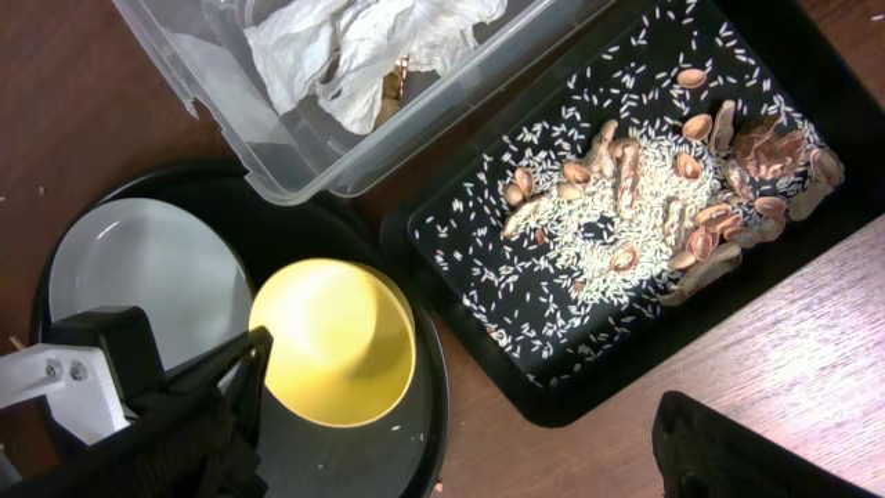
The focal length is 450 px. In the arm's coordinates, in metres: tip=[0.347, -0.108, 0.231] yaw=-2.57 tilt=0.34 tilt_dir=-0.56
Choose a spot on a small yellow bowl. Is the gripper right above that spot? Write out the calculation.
Small yellow bowl: pixel (333, 311)
Spot straight below the gripper: (488, 257)
Offset right in the picture ≈ -0.118 m
Offset up in the picture ≈ -0.045 m
Picture right, in the arm's axes = (cos(yaw), sin(yaw)) = (cos(-2.57), sin(-2.57)) = (-0.841, -0.541)
Picture up, in the arm's axes = (-sin(yaw), cos(yaw)) = (0.541, -0.841)
Move = offset right × picture right + offset up × picture up = -0.118 × (-0.841, -0.541) + (-0.045) × (0.541, -0.841) = (0.075, 0.102) m
Target = tip + move = (0.347, -0.108) + (0.075, 0.102) = (0.422, -0.006) m
Distance to move = √(0.075² + 0.102²) = 0.127 m
Lined up (within 0.02 m)? 0.127 ≥ 0.02, so no
